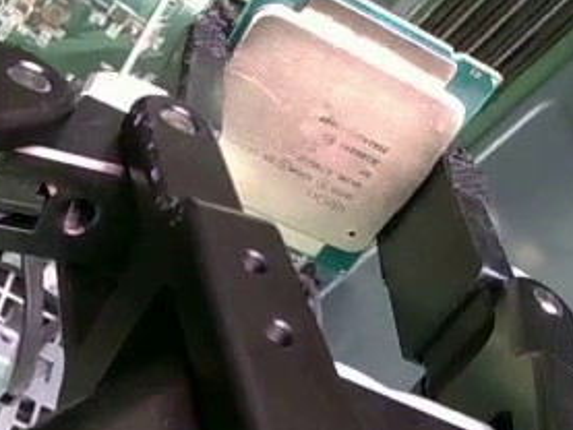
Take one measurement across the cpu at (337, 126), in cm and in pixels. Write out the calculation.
Real span ~ 4.2 cm
Edges: (225, 62), (424, 176)
Span in pixels = sqrt((424 - 225)**2 + (176 - 62)**2) = 229 px
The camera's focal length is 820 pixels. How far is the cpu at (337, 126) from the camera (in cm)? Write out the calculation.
Distance = focal length * real span / span in pixels = 820 * 4.2 / 229 = 15.0 cm
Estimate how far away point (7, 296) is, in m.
0.258
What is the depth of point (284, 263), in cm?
9.0
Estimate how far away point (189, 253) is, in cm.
8.6
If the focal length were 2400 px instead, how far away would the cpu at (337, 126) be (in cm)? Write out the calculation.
Distance = focal length * real span / span in pixels = 2400 * 4.2 / 229 = 44.0 cm
